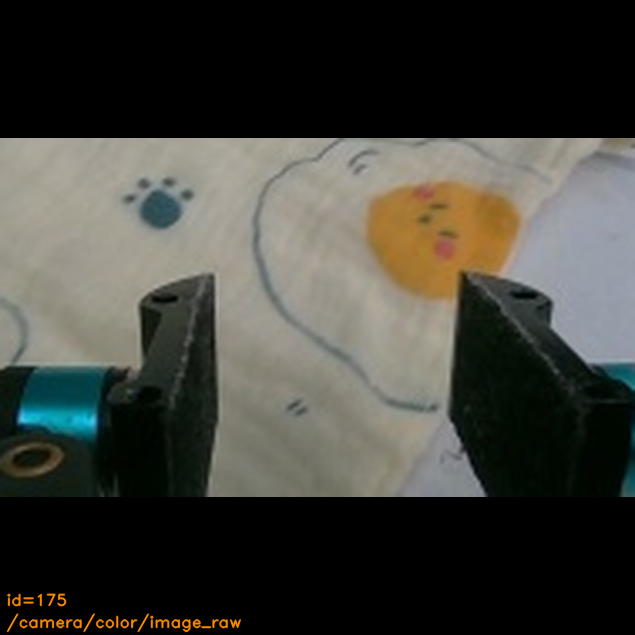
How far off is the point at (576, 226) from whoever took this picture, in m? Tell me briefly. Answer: Somewhere near 0.180m.
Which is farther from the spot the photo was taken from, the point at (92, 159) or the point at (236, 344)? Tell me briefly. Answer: The point at (92, 159).
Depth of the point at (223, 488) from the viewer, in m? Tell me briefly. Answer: 0.137m or so.
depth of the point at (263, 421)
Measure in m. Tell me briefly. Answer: 0.145m or so.
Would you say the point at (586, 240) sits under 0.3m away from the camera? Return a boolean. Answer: True
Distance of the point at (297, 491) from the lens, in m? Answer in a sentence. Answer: The point at (297, 491) sits about 0.138m away.
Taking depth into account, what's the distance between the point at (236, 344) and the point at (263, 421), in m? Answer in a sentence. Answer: That's roughly 0.018m.
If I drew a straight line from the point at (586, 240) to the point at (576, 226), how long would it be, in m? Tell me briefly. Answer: Best guess: 0.004m.
